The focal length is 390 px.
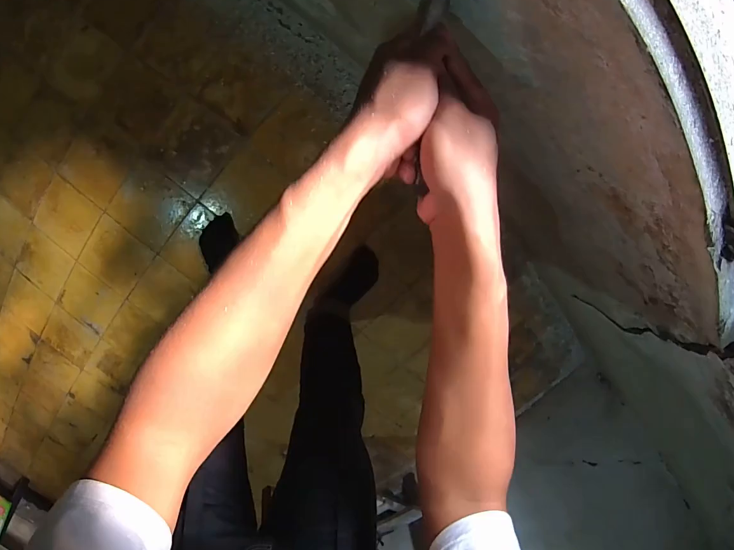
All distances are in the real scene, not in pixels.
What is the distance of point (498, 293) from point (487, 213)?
0.179 feet

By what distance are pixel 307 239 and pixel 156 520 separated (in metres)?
0.197

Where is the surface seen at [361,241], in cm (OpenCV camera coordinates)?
(-1.6, -9.4, 111.6)

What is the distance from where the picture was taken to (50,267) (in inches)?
35.56

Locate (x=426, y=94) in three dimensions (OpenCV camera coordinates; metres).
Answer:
(0.043, -0.117, 0.235)

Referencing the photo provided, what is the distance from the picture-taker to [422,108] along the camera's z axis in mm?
236

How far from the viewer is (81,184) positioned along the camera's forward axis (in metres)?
0.826

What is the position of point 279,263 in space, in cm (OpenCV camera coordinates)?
(-5.3, -0.7, 23.3)

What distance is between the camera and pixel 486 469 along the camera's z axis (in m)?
0.276

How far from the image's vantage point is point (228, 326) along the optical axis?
0.731 ft

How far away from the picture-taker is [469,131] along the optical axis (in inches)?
9.20

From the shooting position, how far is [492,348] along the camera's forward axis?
266 mm

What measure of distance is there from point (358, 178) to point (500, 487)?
0.880 ft

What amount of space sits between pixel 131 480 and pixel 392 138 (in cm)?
27.1

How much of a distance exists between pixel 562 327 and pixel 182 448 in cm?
141.5

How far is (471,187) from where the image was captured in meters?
0.238

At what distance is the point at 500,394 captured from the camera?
0.279 meters

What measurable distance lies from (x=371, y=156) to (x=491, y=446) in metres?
0.230
